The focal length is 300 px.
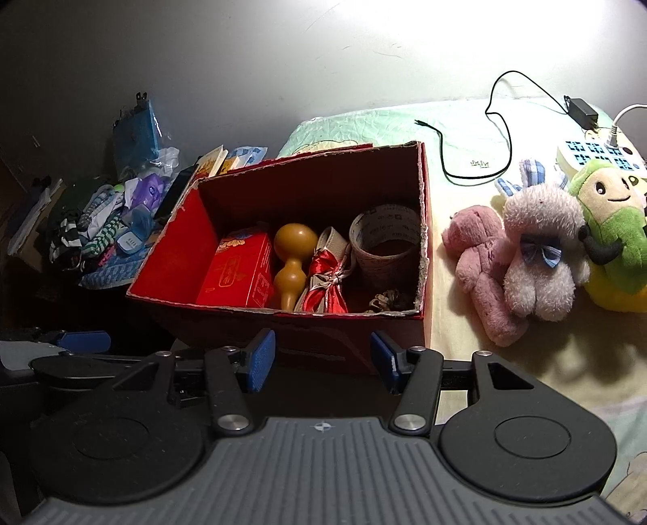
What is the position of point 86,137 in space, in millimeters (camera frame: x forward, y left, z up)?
(885, 994, 519)

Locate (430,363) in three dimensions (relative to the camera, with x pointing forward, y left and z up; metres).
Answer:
(0.085, -0.032, -0.031)

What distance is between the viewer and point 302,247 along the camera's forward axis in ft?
1.160

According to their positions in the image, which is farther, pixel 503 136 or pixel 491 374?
pixel 503 136

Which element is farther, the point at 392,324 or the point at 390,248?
the point at 390,248

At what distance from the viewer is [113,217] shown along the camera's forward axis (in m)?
0.697

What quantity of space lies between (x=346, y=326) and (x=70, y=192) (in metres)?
0.899

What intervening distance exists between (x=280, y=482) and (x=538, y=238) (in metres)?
0.259

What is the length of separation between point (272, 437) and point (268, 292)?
32.2cm

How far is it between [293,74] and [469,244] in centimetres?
58.8

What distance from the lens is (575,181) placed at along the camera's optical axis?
0.686 ft

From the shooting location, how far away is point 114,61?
0.612m

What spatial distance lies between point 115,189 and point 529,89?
112.3cm

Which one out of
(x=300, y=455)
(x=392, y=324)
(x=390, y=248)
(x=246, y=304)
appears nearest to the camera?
(x=300, y=455)

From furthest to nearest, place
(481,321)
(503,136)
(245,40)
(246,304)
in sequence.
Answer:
(245,40)
(503,136)
(246,304)
(481,321)

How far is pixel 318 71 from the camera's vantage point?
0.604 m

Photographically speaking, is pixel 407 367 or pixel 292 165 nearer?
pixel 407 367

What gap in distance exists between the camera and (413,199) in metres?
0.323

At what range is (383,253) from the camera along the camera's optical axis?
365 millimetres

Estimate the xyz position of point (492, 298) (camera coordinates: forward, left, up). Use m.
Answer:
(0.252, -0.158, -0.034)

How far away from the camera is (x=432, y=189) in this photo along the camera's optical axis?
41.4cm

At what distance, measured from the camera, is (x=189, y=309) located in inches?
9.03

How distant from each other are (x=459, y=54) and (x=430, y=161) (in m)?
0.299
